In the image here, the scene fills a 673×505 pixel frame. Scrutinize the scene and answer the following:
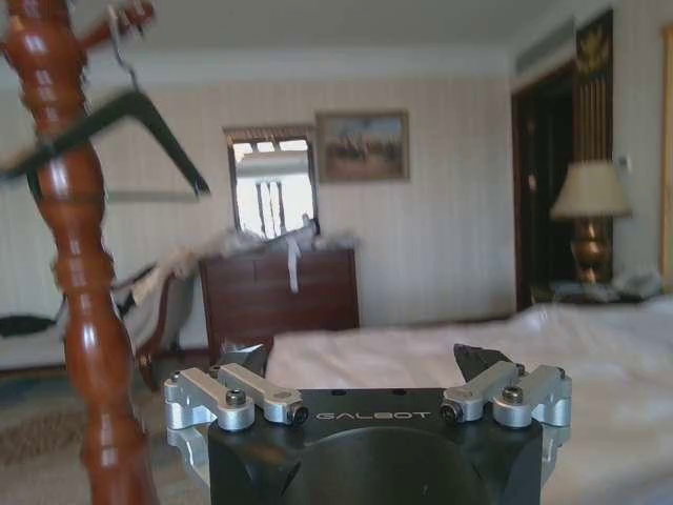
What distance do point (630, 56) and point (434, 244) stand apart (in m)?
1.923

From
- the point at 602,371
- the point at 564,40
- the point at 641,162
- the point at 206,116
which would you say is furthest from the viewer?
the point at 206,116

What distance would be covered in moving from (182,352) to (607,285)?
3.193 m

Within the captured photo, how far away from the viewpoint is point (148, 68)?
335.1 centimetres

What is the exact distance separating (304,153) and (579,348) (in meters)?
2.668

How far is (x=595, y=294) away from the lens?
2.248 metres

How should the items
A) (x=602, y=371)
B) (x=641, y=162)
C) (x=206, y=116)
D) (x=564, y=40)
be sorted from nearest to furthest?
(x=602, y=371), (x=641, y=162), (x=564, y=40), (x=206, y=116)

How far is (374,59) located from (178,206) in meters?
2.102

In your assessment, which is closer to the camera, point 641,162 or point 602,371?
point 602,371

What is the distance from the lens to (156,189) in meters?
3.441

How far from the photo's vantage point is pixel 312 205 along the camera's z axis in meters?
3.571

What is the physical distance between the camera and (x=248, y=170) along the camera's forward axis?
11.407ft

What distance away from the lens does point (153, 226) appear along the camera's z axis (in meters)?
3.471

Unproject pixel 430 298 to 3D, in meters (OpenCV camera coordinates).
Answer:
(0.851, 0.370, 3.825)

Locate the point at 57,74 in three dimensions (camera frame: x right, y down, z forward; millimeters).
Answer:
(-336, -220, 490)

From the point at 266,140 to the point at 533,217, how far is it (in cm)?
243.6

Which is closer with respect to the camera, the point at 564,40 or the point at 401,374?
the point at 401,374

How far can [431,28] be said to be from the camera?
126.78 inches

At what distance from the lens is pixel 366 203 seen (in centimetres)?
367.0

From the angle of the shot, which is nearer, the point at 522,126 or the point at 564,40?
the point at 564,40

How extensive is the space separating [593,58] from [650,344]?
7.287 feet

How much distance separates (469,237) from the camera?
381.0 centimetres

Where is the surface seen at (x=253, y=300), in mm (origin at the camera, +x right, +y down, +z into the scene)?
(-636, 319, 3128)
